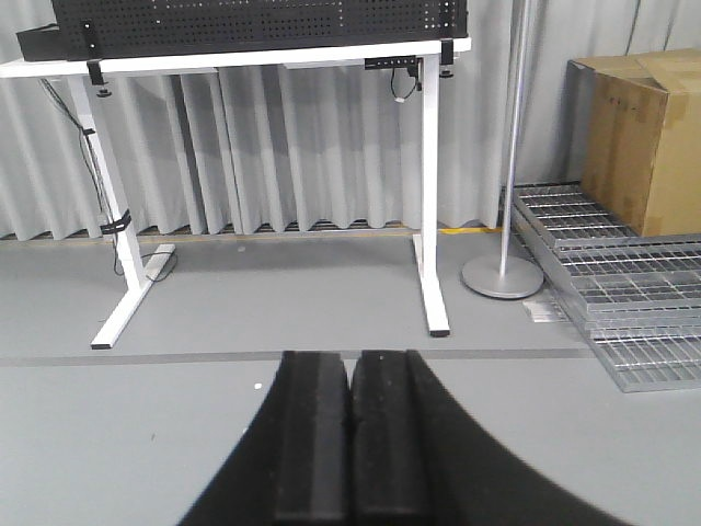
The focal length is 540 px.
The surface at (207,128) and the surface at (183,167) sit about 19cm from each other.
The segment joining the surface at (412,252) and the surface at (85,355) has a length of 119cm.
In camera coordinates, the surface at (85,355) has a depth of 166cm.
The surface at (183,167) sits 218cm from the camera.
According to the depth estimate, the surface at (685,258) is 169cm from the camera.
